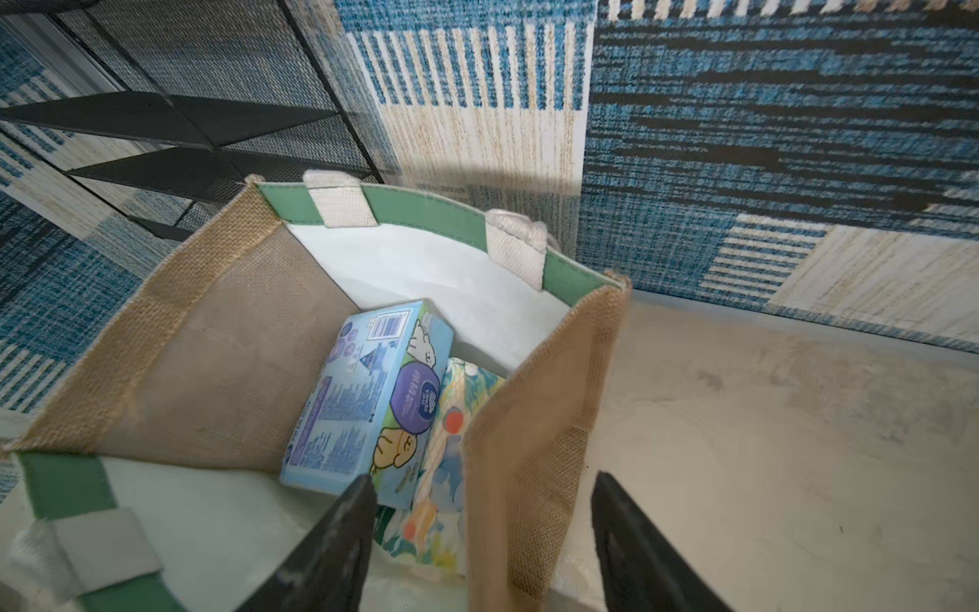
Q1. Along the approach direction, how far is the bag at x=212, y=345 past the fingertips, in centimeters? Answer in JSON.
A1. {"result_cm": 12.8}

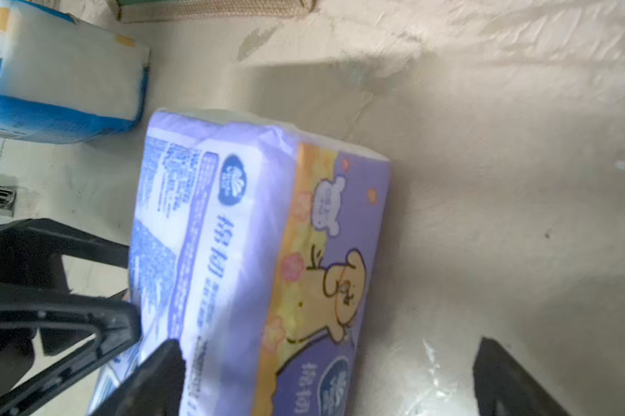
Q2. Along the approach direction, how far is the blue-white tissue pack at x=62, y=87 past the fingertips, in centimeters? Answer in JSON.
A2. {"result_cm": 17.2}

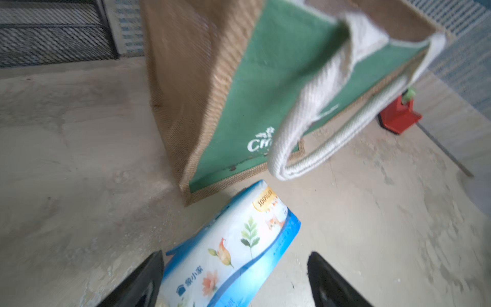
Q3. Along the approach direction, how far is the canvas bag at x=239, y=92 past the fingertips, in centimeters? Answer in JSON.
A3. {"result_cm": 3.7}

